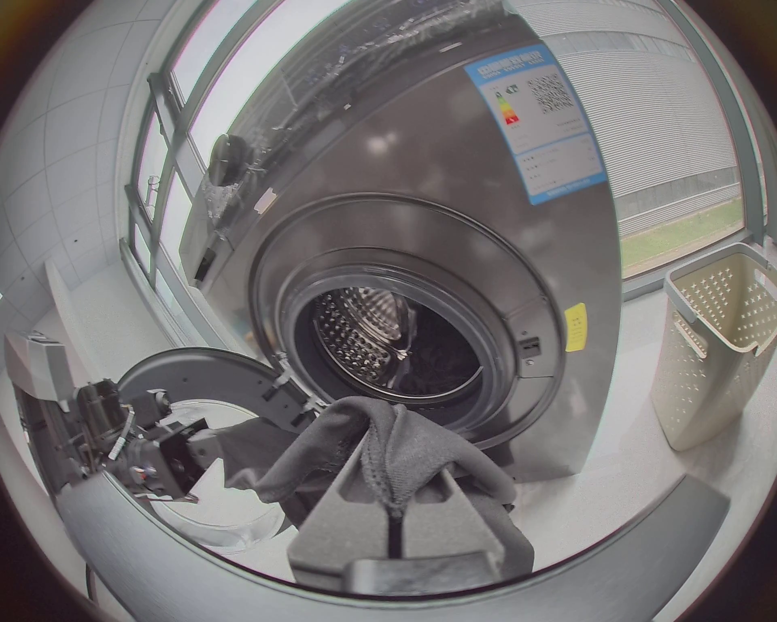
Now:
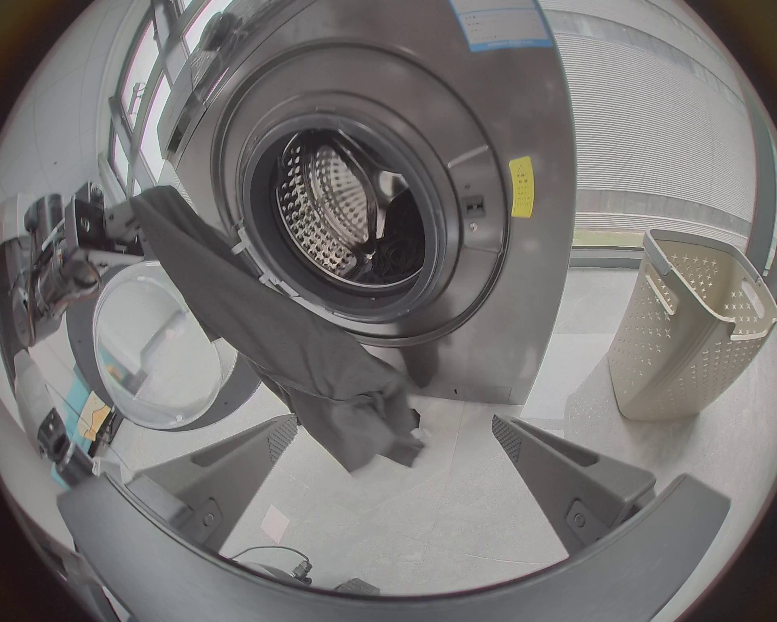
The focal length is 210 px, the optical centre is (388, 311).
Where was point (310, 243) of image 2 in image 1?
[350, 358]
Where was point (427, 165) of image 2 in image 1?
[483, 317]
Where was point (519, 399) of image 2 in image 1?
[576, 469]
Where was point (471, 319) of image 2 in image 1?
[528, 426]
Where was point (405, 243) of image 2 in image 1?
[444, 346]
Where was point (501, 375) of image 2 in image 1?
[558, 458]
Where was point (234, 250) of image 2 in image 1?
[280, 381]
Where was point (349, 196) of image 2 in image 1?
[378, 299]
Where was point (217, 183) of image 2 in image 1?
[253, 318]
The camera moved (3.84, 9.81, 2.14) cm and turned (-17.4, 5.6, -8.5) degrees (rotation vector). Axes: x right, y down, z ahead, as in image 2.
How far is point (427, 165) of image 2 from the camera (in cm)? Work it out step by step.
Same point in image 1: (483, 317)
Lens distortion: too large to triangulate
Estimated depth ≈ 17.3 cm
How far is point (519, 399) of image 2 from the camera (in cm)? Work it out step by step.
Same point in image 1: (576, 469)
Lens distortion: too large to triangulate
Estimated depth ≈ 39.7 cm
